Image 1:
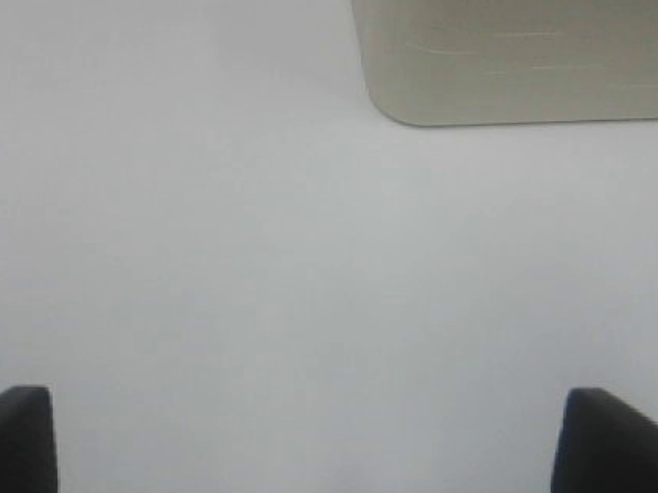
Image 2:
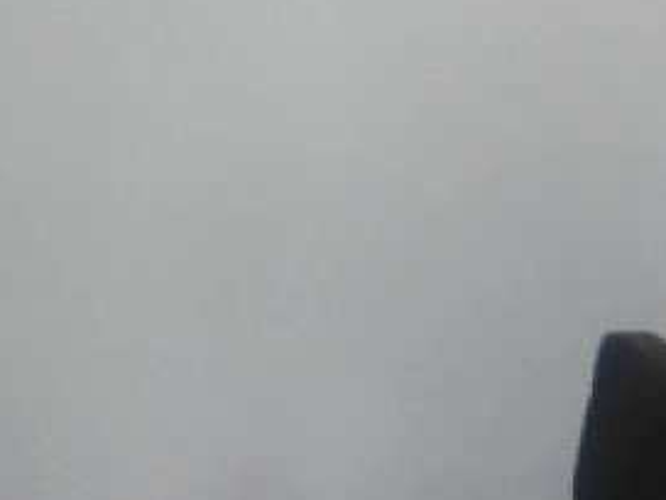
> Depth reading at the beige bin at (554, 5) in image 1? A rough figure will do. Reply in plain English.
Along the camera's viewing axis, the beige bin at (554, 5) in image 1 is 368 mm out.
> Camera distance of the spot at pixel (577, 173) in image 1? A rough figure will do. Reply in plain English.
The spot at pixel (577, 173) in image 1 sits 448 mm from the camera.
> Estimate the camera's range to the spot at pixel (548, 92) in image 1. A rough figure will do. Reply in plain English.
The spot at pixel (548, 92) in image 1 lies at roughly 430 mm from the camera.
